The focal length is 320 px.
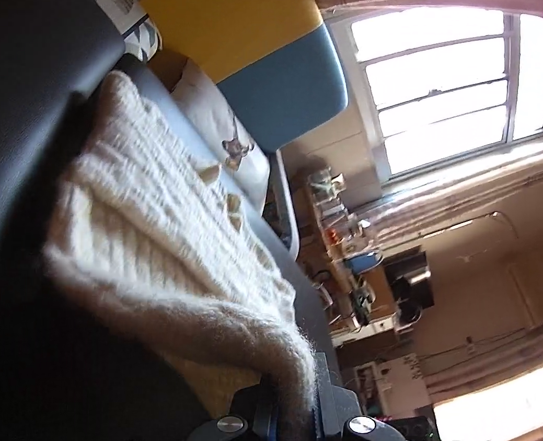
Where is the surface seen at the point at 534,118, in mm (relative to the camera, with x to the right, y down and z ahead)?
(1667, -765, 1504)

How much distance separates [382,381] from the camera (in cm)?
250.7

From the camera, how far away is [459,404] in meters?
2.206

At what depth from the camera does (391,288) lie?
102.79 inches

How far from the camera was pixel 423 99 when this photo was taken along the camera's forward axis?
4.853ft

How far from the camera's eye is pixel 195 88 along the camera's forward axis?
32.23 inches

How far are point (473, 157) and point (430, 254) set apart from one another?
1012 millimetres

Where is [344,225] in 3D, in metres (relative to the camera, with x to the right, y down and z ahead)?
(0.376, 0.024, 1.637)

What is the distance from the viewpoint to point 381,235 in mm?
1883

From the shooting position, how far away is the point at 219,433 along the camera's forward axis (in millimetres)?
70

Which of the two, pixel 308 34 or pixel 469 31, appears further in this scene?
pixel 469 31

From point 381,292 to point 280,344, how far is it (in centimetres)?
242.6

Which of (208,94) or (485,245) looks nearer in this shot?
(208,94)

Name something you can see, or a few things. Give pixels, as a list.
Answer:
- window (454, 82)
- sweater (167, 228)
- cluttered desk (355, 286)

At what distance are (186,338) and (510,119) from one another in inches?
84.50

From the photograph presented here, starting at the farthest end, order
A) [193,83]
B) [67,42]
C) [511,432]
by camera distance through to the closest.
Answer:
[511,432], [193,83], [67,42]

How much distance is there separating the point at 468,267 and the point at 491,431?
1.613 meters

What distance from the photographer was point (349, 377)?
8.409ft
